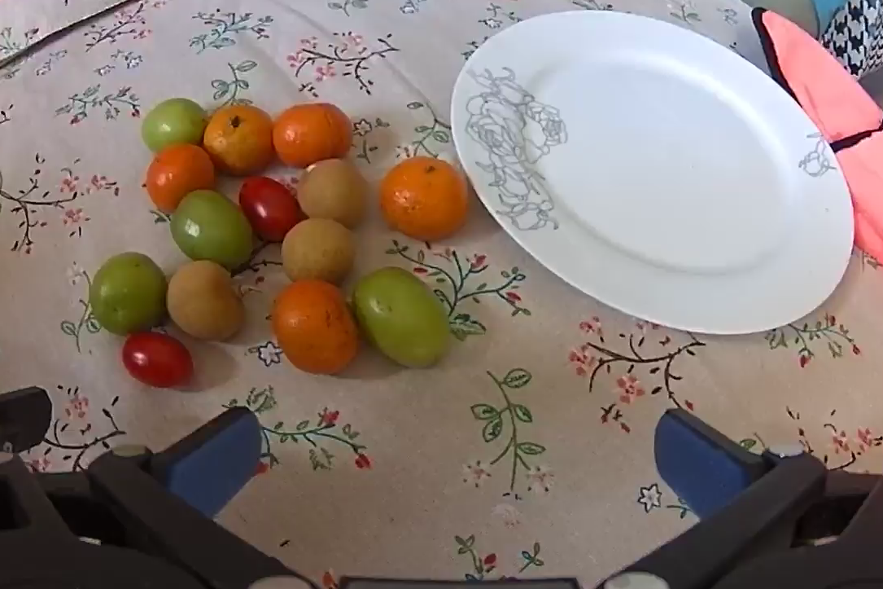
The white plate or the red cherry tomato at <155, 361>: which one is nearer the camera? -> That's the red cherry tomato.
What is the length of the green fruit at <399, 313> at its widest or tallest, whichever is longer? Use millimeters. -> 38 mm end to end.
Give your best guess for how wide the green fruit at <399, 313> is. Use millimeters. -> Best guess: 26 mm.
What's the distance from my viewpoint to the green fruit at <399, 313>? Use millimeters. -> The green fruit at <399, 313> sits about 200 mm away.
